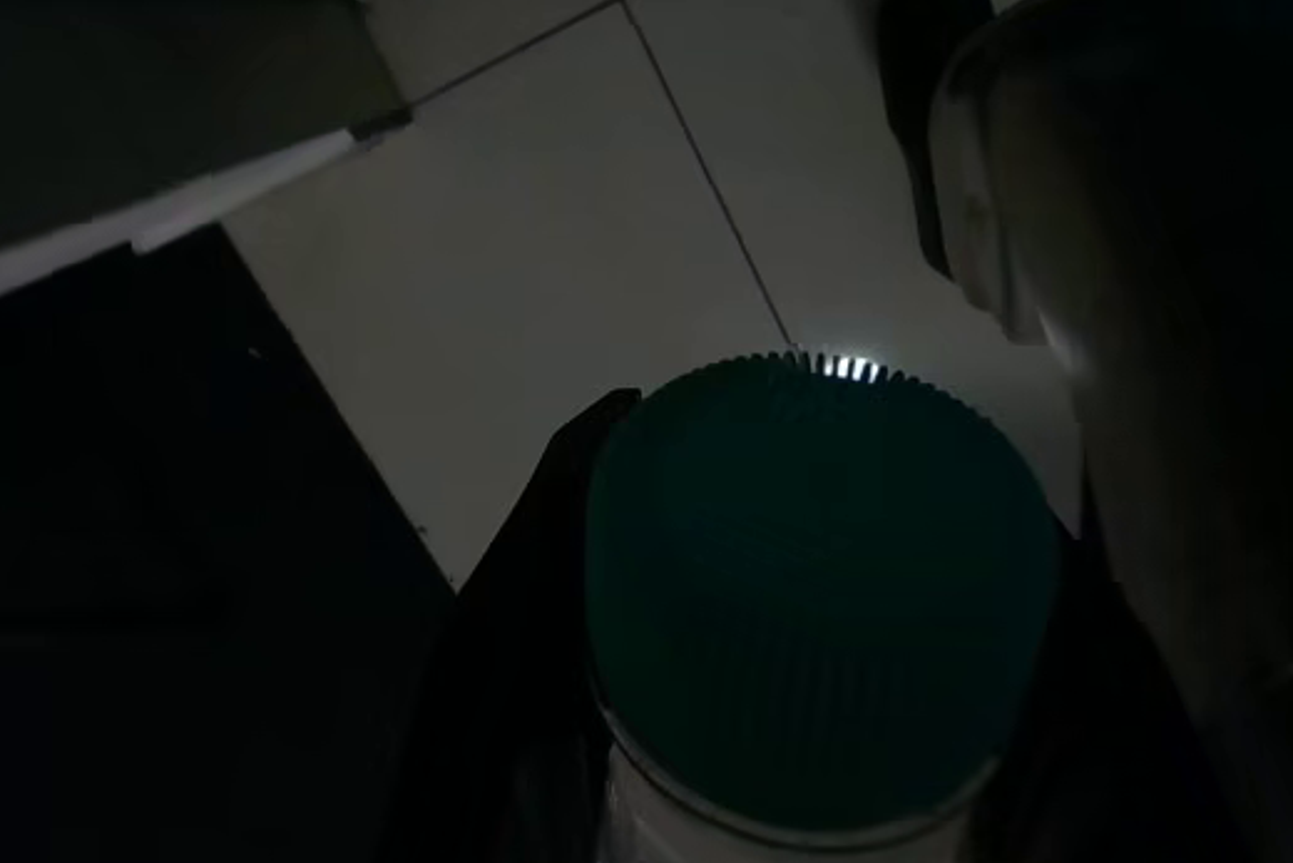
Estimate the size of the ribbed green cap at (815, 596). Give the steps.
True size: about 3.1 cm
Edges: (588, 551), (1037, 640)
Size in the image = sqrt((1037 - 588)^2 + (640 - 551)^2) = 458 px
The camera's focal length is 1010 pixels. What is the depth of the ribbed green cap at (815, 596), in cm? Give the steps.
Distance = focal length * true size / size in the image = 1010 * 3.1 / 458 = 6.8 cm
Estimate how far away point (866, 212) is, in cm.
63.5
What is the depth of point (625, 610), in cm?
6.7
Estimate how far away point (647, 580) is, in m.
0.068
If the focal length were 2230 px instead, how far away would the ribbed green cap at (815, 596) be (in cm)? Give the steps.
Distance = focal length * true size / size in the image = 2230 * 3.1 / 458 = 15.1 cm
